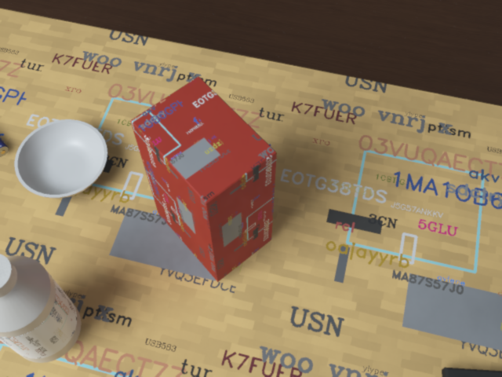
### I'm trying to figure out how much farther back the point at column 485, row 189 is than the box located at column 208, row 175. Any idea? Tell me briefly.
Close to 0.175 m.

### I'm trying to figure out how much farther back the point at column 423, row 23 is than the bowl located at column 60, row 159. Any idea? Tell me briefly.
Close to 1.141 m.

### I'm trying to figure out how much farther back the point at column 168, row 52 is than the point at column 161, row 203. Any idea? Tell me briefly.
Close to 0.148 m.

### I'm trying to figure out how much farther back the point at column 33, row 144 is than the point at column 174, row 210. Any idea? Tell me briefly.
Close to 0.092 m.

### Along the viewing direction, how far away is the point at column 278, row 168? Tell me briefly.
The point at column 278, row 168 sits about 0.637 m away.

